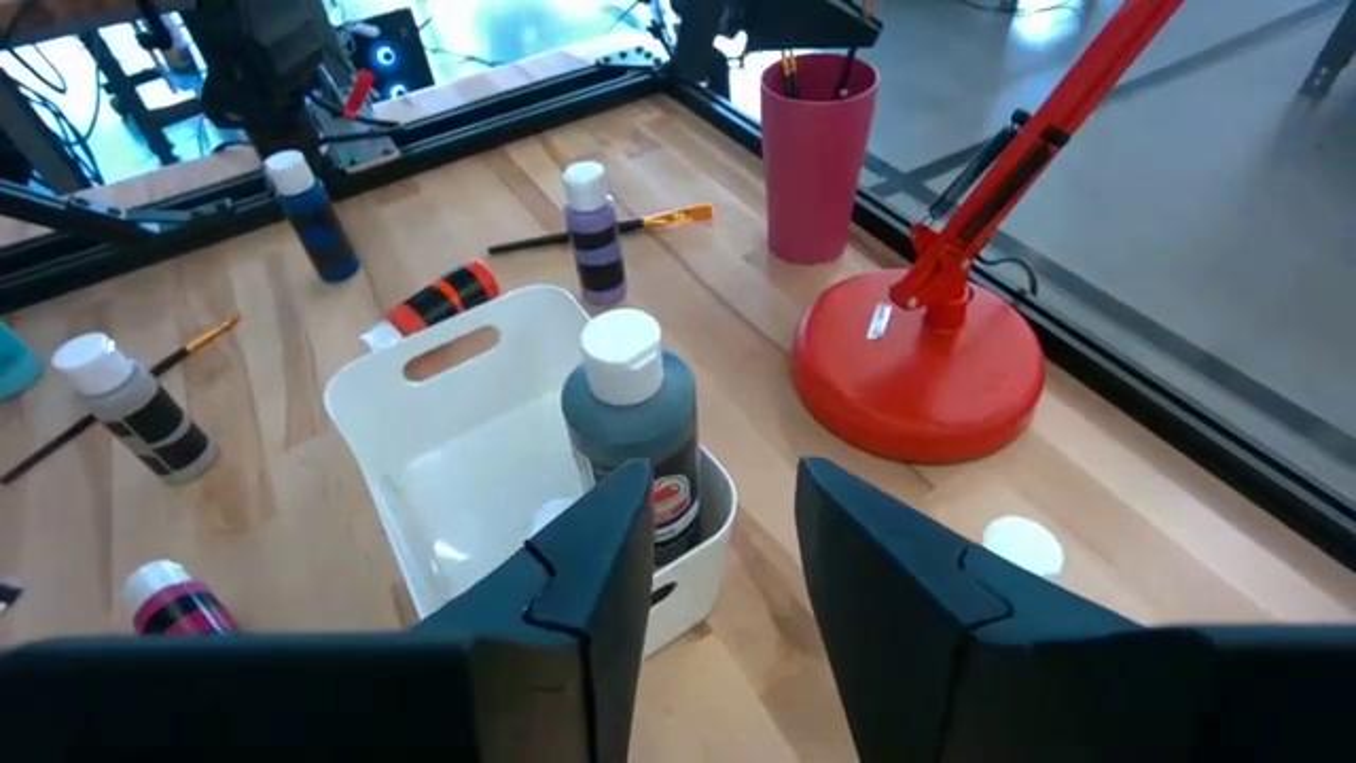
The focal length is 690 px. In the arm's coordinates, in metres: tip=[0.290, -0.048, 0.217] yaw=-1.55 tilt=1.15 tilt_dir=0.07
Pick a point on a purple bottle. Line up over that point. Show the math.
Purple bottle: at (590, 213)
Going straight down, the gripper lands: below the image
Error right in the image ≈ -0.084 m
Error up in the image ≈ 0.326 m
Image right, in the arm's axes = (cos(yaw), sin(yaw)) = (cos(-1.55), sin(-1.55)) = (0.021, -1.000)
Image up, in the arm's axes = (-sin(yaw), cos(yaw)) = (1.000, 0.021)
Move = error right × image right + error up × image up = -0.084 × (0.021, -1.000) + 0.326 × (1.000, 0.021) = (0.324, 0.091) m
Target = tip + move = (0.290, -0.048) + (0.324, 0.091) = (0.614, 0.043) m
Length of the move = √(0.324² + 0.091²) = 0.337 m
Lined up before moving (within 0.02 m)? 0.337 ≥ 0.02, so no
